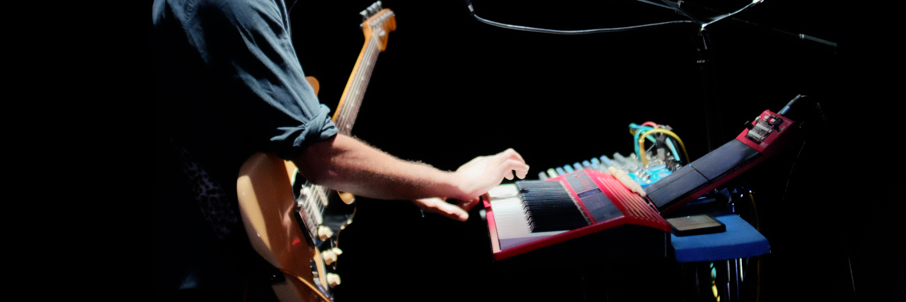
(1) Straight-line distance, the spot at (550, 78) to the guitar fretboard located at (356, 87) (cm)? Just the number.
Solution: 45.5
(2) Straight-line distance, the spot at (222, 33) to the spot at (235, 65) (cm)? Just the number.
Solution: 3.4
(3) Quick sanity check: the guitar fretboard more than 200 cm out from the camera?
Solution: no
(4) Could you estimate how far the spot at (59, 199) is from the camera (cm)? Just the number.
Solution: 57.9
